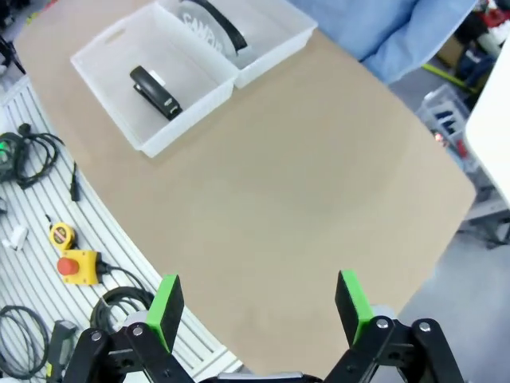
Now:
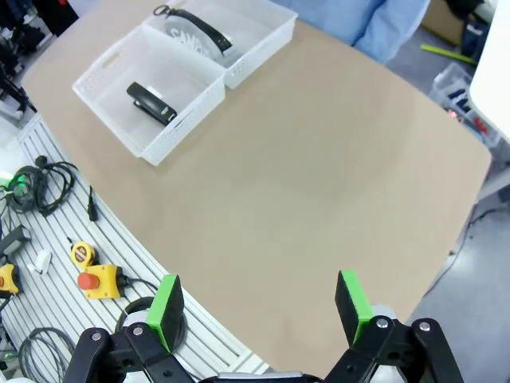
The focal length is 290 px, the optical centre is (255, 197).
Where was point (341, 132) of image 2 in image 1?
[341, 150]
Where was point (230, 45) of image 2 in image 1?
[246, 44]
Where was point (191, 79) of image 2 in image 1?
[197, 70]
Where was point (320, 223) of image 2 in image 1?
[310, 238]
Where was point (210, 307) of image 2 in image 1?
[196, 308]
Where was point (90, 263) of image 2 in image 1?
[69, 246]
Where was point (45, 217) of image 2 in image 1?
[24, 190]
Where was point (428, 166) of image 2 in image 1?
[416, 195]
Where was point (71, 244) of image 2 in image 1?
[50, 223]
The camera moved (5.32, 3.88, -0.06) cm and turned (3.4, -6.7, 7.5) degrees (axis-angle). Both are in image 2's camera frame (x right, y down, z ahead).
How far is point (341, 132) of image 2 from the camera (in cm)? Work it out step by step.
Match in image 1: (341, 150)
Lens distortion: small
Corrected for the turn = (341, 150) rotated by (-3.4, 6.7, -7.5) degrees = (372, 153)
Shift in x = 372 - 341 = 31 px
Pixels from centre = 372 - 255 = 117 px
Depth = (focal length × move right - pixels from centre × move ahead) / shift = (290 × 5.32 - 117 × (-0.06)) / 31 = (1542.8 - (-7.02)) / 31 = 1549.82 / 31 = 50.0 cm
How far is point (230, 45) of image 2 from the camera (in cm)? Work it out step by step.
Match in image 1: (246, 44)
Lens distortion: too large to triangulate
Estimated depth ≈ 49.8 cm
